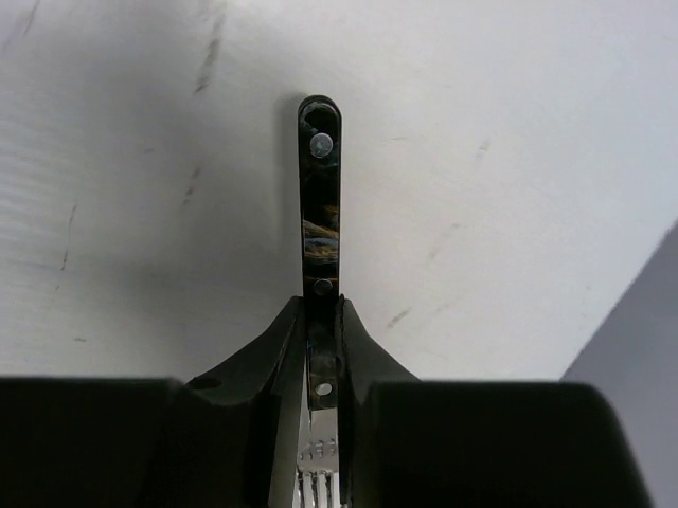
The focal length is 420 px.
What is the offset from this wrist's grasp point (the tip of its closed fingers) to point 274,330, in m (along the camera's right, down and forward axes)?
(-0.010, 0.002, -0.042)

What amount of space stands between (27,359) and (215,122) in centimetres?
9.5

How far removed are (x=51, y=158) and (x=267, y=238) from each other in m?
0.066

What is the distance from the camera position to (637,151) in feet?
0.686

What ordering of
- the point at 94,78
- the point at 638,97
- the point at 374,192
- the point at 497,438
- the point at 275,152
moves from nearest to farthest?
1. the point at 497,438
2. the point at 94,78
3. the point at 275,152
4. the point at 374,192
5. the point at 638,97

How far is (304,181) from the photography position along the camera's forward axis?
12.0 centimetres

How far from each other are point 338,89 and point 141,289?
0.090 m

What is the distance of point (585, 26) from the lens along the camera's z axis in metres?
0.159

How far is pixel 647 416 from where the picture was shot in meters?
0.287

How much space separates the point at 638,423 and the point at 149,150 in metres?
0.349

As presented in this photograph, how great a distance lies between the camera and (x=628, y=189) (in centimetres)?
22.1

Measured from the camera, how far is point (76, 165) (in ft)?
0.364

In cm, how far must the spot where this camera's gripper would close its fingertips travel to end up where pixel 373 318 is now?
4.2

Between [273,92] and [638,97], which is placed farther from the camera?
[638,97]

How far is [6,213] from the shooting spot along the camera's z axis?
10.9cm

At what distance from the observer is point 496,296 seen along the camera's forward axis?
215mm

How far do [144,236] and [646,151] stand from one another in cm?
24.0

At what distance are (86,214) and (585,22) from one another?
0.189 metres

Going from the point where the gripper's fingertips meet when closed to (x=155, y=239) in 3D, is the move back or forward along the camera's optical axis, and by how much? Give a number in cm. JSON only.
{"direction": "back", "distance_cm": 2.0}

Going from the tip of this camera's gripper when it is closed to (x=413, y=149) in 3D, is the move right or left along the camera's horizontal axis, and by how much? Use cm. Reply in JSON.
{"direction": "right", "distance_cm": 3.4}

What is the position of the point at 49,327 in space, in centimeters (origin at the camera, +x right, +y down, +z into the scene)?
(-9.0, 2.1, 12.8)

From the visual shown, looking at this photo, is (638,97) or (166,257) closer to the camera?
(166,257)

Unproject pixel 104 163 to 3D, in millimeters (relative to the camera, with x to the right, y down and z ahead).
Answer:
(-65, -27, 113)

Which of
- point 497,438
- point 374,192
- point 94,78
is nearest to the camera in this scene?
point 497,438

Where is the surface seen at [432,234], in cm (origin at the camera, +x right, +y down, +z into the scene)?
(4.0, -1.1, 17.6)

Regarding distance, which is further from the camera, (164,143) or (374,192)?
(374,192)

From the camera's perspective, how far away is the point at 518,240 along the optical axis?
0.202 metres
